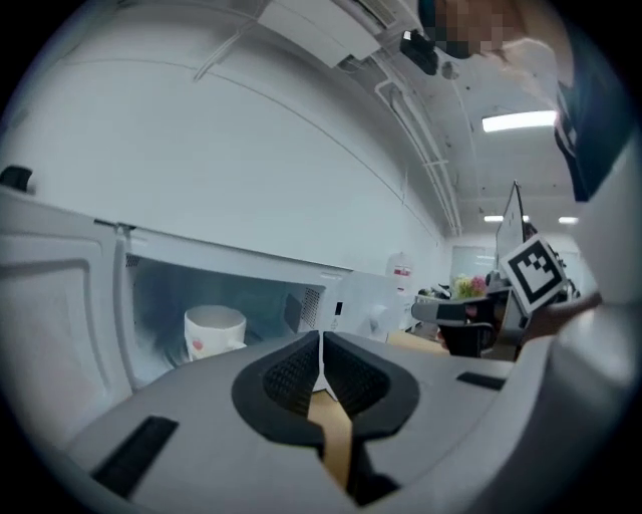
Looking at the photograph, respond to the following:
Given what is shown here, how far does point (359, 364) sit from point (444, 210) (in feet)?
13.761

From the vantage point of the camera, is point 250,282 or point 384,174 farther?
point 384,174

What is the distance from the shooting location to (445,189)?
2262mm

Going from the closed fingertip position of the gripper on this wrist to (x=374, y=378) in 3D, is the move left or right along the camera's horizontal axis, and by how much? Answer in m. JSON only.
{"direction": "right", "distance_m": 0.019}

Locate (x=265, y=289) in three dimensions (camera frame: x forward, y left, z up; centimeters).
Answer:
(44.0, 16.5, -10.1)

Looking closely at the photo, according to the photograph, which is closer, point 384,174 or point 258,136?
point 258,136

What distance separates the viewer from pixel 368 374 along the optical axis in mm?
62

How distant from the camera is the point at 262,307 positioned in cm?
43.7

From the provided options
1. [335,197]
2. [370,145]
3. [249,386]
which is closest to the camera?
[249,386]

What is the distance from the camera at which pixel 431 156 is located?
168.9 centimetres

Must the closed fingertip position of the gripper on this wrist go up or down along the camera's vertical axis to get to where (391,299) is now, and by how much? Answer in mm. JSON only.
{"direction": "down", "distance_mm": 28}

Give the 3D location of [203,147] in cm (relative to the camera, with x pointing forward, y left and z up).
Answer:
(61.7, 66.0, 62.0)

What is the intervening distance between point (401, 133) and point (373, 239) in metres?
1.998

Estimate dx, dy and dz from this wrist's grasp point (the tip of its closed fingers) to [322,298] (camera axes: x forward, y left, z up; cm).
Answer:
(12.7, 0.3, -1.4)

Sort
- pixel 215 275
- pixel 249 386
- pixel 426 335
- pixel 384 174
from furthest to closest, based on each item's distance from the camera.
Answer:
1. pixel 426 335
2. pixel 384 174
3. pixel 215 275
4. pixel 249 386

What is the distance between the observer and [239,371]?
2.09 inches

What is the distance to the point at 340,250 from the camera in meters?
1.297

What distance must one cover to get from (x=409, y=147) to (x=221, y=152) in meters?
2.964

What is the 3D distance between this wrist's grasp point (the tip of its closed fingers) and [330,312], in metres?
0.136

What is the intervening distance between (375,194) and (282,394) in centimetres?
185.8

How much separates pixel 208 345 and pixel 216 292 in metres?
0.257

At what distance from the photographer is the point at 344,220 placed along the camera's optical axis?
1312 millimetres

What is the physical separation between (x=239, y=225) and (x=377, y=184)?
1.583 meters

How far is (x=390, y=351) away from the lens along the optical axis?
72mm

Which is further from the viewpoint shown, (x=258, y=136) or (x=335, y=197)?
(x=335, y=197)

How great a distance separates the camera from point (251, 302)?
42.5 cm

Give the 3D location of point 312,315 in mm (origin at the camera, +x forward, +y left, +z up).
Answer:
(255, 13, -105)
